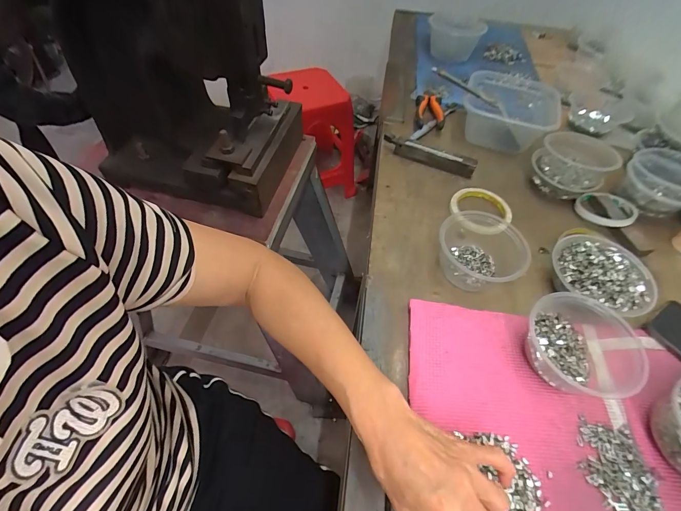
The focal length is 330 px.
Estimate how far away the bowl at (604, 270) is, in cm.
44.2
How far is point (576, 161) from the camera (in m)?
0.53
